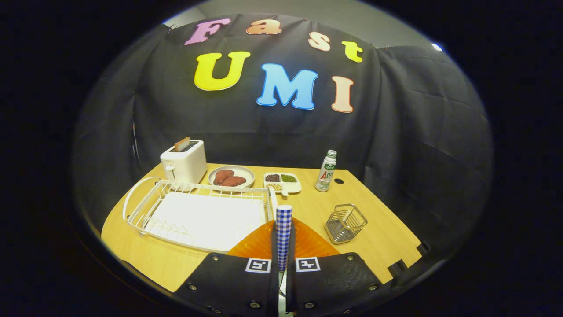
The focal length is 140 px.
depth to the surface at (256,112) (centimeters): 74.0
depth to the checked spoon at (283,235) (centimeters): 9.9
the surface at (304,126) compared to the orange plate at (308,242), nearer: orange plate at (308,242)
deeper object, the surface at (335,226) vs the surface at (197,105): surface at (197,105)
